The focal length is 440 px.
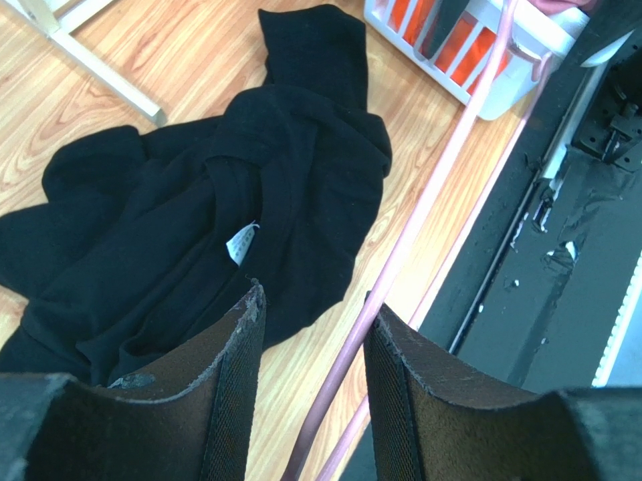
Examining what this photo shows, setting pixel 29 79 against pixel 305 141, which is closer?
pixel 305 141

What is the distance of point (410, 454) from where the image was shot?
0.071m

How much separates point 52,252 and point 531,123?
0.466m

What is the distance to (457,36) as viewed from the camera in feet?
1.230

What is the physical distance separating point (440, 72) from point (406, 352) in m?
0.394

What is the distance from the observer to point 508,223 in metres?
0.427

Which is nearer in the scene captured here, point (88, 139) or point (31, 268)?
point (31, 268)

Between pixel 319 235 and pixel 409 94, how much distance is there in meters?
0.199

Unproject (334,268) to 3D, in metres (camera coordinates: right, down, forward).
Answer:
(0.010, 0.023, 0.355)

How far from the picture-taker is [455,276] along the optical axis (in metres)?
0.404

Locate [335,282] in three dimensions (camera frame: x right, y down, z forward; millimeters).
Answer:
(11, 34, 353)

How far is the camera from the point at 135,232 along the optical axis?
30.4cm

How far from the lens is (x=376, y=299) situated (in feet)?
0.434

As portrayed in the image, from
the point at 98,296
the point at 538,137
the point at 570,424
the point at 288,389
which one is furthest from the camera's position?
the point at 538,137

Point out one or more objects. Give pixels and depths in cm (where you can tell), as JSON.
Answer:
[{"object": "thin pink hanger", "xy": [430, 190]}, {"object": "white neck label", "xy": [241, 244], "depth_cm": 31.2}]

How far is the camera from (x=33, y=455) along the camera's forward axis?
0.102ft

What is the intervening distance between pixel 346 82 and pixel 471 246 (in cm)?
19.5

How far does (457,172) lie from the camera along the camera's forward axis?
0.431m
